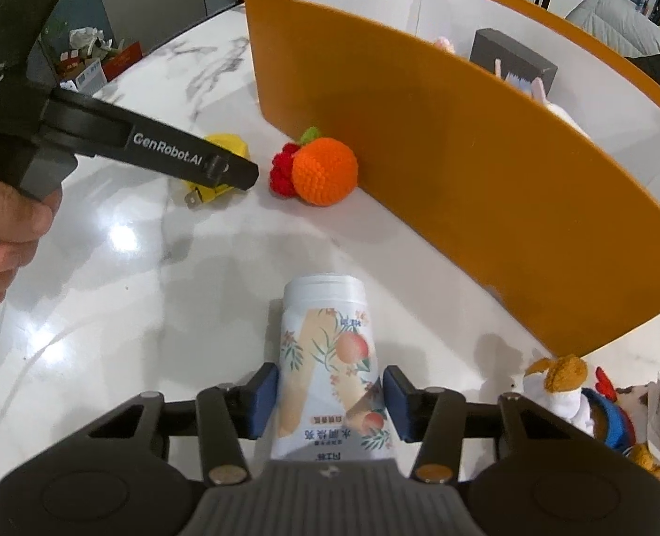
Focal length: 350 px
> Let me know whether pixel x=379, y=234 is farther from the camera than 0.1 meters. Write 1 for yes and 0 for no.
1
